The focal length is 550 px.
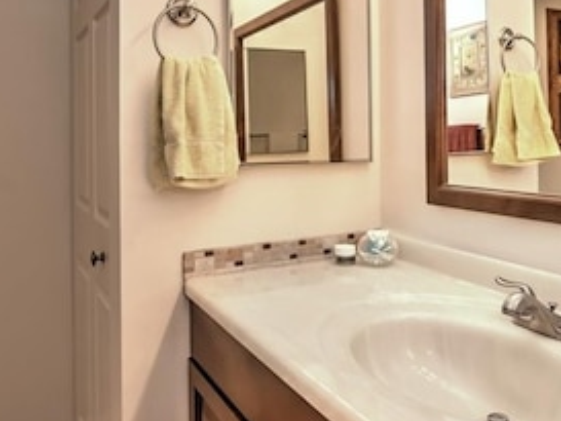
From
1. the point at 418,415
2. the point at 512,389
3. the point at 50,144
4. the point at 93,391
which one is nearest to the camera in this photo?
the point at 418,415

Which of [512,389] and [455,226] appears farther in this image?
[455,226]

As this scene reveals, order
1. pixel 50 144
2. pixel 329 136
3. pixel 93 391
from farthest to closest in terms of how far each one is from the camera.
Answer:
pixel 50 144, pixel 93 391, pixel 329 136

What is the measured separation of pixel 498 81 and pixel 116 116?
0.87m

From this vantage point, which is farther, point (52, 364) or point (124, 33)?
point (52, 364)

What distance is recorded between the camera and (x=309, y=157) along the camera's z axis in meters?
1.45

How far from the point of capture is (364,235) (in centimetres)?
151

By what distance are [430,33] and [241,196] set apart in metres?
0.62

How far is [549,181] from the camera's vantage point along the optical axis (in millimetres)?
1072

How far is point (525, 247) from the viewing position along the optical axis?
114cm

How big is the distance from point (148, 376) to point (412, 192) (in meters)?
0.78

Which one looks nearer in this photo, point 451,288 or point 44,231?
point 451,288

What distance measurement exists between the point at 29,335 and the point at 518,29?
6.36ft

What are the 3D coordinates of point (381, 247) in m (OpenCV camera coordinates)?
(0.26, 0.08, 1.41)

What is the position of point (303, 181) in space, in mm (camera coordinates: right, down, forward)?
(64, -86, 1454)

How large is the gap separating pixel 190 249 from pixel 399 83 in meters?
0.70

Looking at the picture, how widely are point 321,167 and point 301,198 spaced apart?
4.1 inches

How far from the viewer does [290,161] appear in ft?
4.69

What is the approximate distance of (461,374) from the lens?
3.38 ft

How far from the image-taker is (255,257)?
1403 millimetres

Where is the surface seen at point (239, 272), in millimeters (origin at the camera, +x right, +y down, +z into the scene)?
(-95, 137, 1368)

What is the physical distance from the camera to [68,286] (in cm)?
216

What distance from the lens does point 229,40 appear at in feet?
4.29
